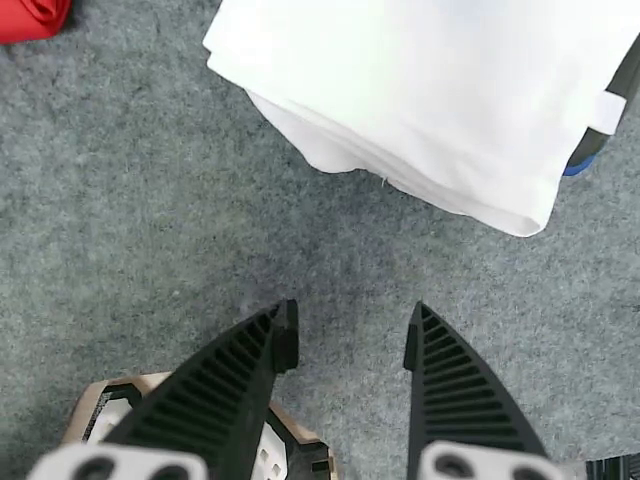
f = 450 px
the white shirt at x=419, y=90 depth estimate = 162 millimetres
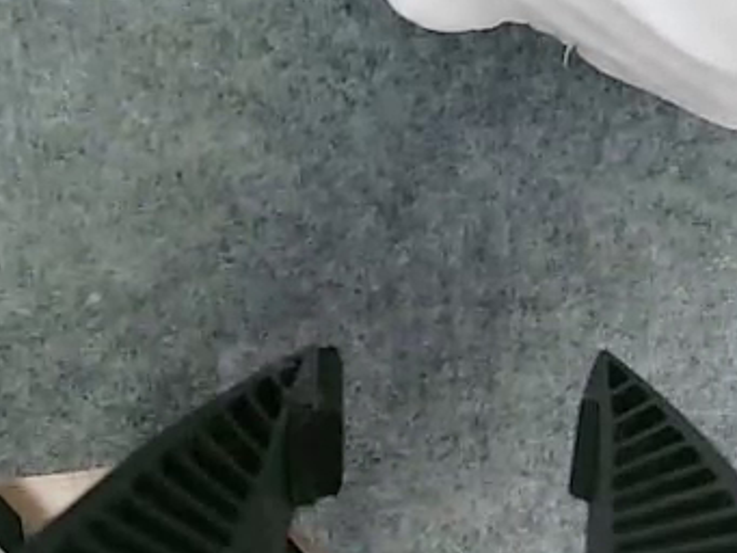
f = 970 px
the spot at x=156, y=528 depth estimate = 96 millimetres
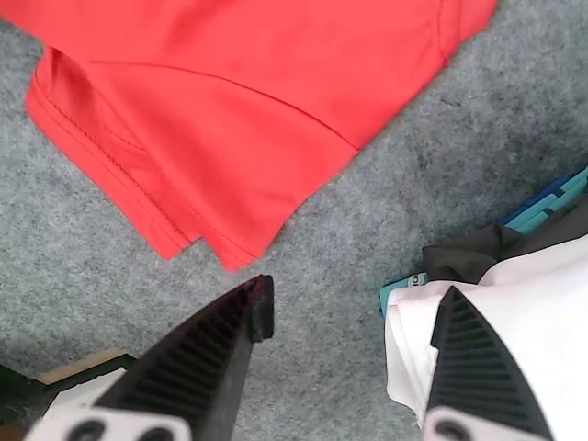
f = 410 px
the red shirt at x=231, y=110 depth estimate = 211 millimetres
